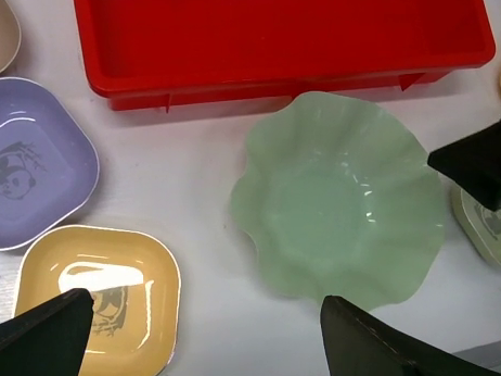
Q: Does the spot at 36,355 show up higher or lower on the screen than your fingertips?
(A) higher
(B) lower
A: B
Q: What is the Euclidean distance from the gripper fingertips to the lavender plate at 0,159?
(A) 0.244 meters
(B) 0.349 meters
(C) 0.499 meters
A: B
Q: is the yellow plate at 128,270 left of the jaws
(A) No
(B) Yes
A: B
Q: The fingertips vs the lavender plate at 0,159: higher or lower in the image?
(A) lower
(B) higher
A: A
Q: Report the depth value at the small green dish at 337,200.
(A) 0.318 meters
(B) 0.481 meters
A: B
